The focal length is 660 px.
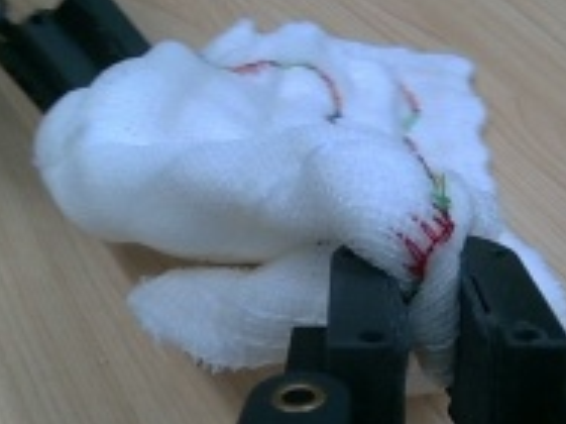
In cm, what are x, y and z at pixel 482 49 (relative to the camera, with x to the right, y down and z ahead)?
(9.3, -7.5, 29.8)

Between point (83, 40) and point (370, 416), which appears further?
point (83, 40)

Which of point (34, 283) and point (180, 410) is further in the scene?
point (34, 283)

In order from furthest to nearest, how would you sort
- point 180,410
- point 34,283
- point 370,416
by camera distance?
point 34,283 → point 180,410 → point 370,416

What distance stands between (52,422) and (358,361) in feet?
0.40

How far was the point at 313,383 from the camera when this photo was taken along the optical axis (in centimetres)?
7.1

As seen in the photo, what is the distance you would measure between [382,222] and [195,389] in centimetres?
10.3

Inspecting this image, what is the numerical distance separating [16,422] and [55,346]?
0.87 inches

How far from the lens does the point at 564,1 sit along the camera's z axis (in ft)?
1.10

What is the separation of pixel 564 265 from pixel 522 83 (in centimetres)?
10.1

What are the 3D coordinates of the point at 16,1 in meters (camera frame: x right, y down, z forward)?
(-0.107, -0.086, 0.288)

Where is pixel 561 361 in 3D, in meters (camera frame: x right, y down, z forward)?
(0.032, 0.017, 0.072)

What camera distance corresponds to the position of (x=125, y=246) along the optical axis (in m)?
0.21

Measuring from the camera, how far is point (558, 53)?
0.30 metres

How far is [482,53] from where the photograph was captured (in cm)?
29.6

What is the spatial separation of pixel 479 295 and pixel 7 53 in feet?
0.56

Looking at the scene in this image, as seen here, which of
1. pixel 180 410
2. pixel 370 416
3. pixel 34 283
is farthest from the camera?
pixel 34 283

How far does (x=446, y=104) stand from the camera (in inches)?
9.92

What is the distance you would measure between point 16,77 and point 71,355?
0.09 metres

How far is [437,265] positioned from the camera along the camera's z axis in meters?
0.10

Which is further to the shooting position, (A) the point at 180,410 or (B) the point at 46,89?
(B) the point at 46,89

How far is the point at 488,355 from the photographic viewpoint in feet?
0.25

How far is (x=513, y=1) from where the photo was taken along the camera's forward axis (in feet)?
1.08
